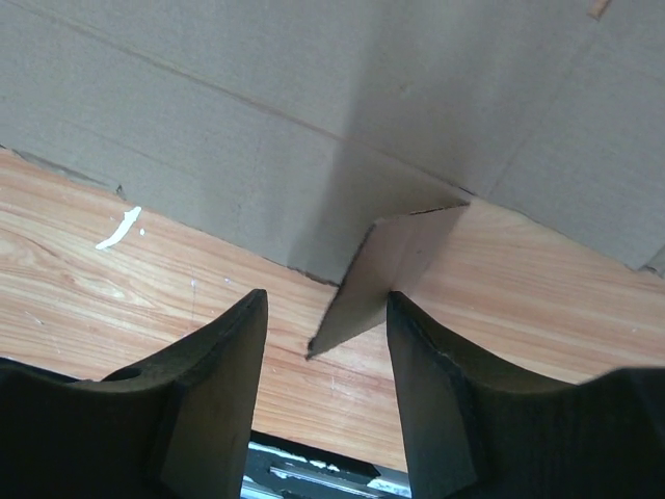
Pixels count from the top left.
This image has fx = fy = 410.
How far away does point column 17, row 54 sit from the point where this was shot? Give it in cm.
14.2
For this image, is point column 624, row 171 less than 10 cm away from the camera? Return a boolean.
False
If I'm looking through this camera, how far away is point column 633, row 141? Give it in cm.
12.9
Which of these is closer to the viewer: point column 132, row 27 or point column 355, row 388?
point column 132, row 27
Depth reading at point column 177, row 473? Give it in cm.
6.8
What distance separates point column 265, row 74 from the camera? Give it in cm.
13.3
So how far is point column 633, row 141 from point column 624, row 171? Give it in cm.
1.0
